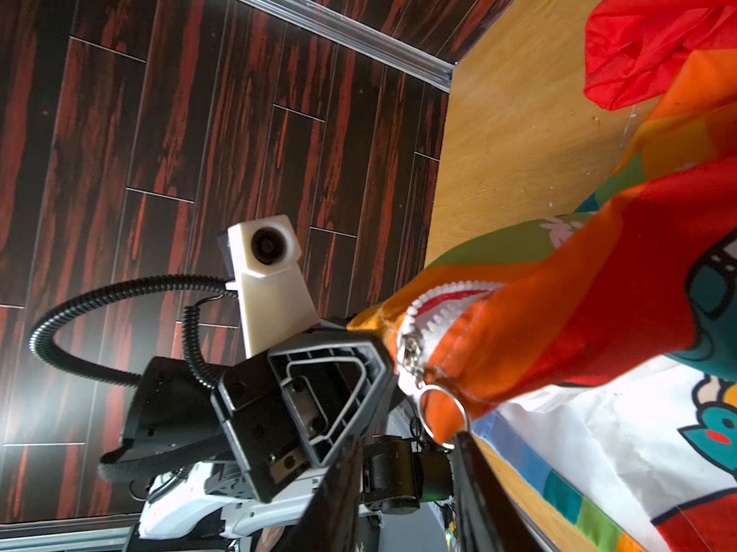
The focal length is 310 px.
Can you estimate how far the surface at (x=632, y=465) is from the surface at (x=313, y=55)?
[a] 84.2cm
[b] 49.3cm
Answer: a
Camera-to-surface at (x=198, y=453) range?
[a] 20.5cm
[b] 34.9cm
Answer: a
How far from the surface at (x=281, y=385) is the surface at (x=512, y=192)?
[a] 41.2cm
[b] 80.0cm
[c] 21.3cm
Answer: a
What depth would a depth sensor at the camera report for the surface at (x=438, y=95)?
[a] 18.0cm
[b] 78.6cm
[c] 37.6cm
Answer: b
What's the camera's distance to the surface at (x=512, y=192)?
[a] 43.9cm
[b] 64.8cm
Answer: a
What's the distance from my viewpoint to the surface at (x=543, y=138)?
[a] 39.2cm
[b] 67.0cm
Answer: a
